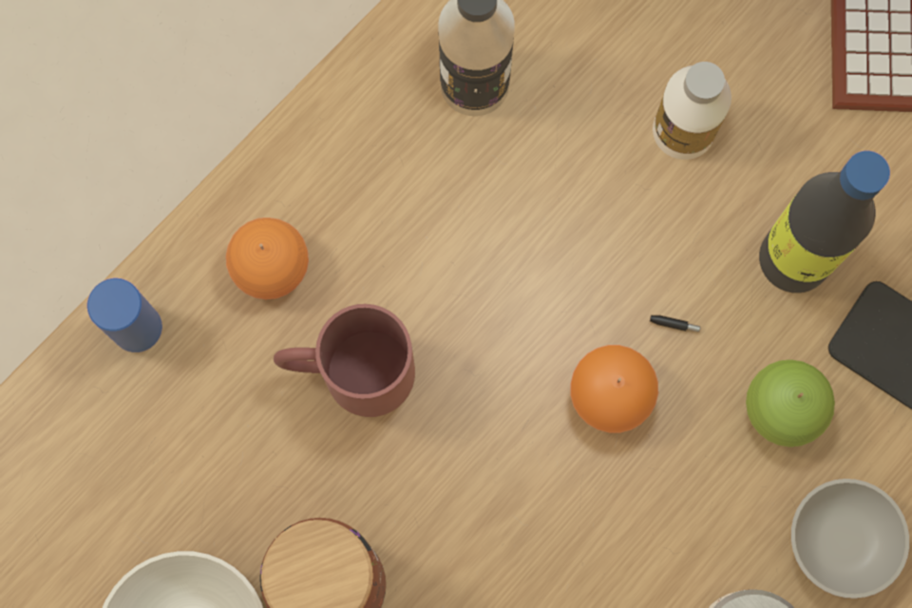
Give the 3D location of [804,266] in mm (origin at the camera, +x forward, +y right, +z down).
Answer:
(1182, 269, -29)

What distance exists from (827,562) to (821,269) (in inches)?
9.15

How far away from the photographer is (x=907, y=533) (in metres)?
1.185

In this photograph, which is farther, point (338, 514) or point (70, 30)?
point (70, 30)

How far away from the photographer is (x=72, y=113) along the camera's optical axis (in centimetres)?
204.6

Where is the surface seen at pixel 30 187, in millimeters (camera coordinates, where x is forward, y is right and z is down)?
(2022, -562, -154)

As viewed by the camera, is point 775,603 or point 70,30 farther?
point 70,30

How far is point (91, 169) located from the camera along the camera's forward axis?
202.8 cm

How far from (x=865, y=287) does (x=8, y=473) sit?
2.333 feet

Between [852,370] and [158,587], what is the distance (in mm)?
580

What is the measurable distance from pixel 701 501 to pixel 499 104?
369mm

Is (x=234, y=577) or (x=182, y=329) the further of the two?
(x=182, y=329)

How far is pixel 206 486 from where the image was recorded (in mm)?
1223

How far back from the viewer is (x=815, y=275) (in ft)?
3.943

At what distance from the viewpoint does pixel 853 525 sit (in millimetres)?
1212

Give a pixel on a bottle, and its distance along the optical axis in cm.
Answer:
(475, 54), 116.9 cm

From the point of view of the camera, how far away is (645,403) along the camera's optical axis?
46.61 inches

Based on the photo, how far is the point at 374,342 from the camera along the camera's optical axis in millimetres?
1246
